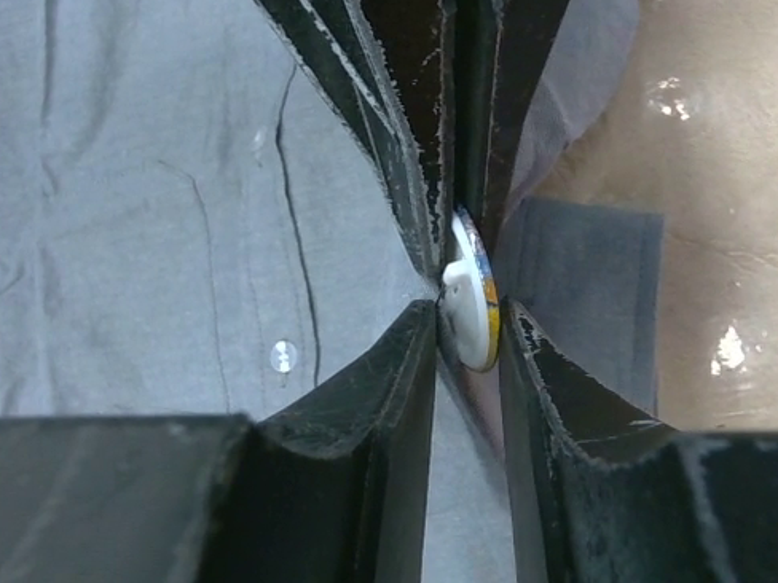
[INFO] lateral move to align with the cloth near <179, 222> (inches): 5.2 to the left
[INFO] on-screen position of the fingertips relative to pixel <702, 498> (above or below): above
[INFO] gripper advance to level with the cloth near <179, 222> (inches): 4.2
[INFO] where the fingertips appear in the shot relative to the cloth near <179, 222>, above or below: below
